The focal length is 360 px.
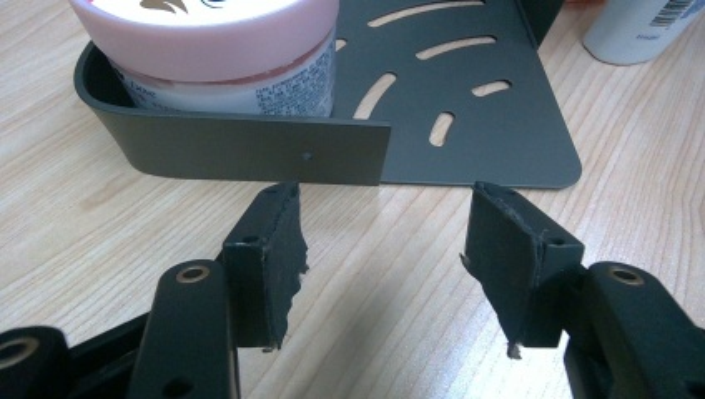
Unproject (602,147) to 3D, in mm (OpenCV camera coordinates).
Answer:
(131, -28, 188)

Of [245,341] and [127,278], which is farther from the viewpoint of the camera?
[127,278]

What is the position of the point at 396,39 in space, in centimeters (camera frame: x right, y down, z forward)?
(2.7, -9.9, 22.1)

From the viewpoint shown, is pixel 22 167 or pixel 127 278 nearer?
pixel 127 278

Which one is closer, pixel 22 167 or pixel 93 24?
pixel 93 24

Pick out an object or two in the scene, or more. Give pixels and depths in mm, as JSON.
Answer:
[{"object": "jar", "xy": [207, 50], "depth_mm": 110}, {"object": "bottle", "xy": [639, 29], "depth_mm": 208}, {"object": "tray wall", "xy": [250, 150], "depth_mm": 145}]

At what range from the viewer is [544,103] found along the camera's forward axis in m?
0.199

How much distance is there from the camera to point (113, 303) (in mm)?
133

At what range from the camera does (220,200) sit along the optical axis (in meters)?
0.158

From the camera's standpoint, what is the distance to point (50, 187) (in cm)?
15.6

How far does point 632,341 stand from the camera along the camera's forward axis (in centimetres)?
5.2

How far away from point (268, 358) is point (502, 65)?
0.200m

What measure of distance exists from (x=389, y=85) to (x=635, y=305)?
0.165 m

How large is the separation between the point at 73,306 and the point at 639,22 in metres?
0.312

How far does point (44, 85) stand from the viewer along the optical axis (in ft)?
0.611

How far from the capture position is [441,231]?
0.513 ft

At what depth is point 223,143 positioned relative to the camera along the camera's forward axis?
141 millimetres

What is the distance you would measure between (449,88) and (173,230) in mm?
157
